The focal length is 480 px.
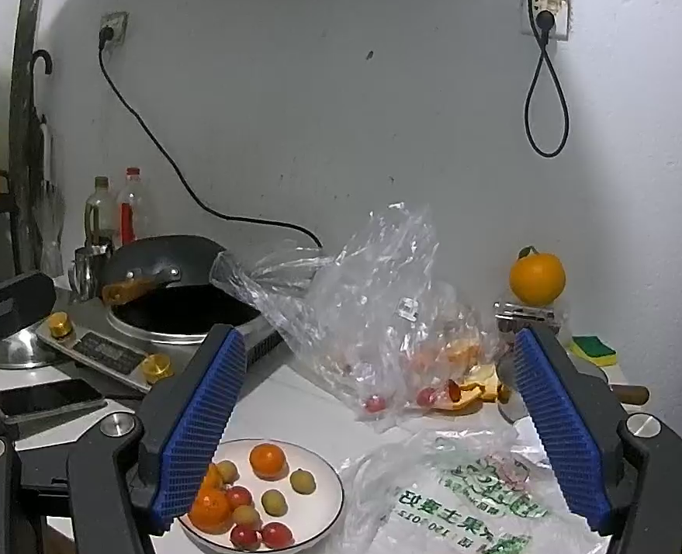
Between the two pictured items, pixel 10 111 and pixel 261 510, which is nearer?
pixel 261 510

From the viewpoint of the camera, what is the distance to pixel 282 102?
0.916 metres

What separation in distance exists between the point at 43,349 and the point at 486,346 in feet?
2.472

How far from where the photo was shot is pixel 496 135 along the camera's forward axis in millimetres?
815

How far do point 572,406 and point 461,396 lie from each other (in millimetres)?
630

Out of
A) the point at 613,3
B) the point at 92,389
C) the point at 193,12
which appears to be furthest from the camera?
the point at 193,12

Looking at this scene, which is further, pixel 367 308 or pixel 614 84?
pixel 614 84

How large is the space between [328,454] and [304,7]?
813 mm

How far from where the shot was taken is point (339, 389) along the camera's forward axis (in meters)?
0.699

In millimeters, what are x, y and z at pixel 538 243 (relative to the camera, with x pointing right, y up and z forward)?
(369, 56, 843)

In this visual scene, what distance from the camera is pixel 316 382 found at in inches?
29.34

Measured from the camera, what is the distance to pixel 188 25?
36.69 inches

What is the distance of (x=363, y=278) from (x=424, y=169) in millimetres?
326

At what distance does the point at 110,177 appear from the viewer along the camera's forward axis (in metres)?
1.084

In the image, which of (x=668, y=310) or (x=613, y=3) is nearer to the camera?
(x=613, y=3)

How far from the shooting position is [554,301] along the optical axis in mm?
777

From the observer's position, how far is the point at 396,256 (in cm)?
65.6

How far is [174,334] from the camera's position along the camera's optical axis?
0.670 meters

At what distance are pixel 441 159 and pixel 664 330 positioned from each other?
0.583m

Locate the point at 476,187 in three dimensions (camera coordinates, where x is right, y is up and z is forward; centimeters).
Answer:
(25.0, 16.3, 85.1)

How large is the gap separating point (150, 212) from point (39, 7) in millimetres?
740

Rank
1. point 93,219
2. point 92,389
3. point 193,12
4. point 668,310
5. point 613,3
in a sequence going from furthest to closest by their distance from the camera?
point 93,219
point 193,12
point 668,310
point 613,3
point 92,389

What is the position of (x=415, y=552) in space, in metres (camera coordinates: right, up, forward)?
(0.066, -0.276, 0.415)
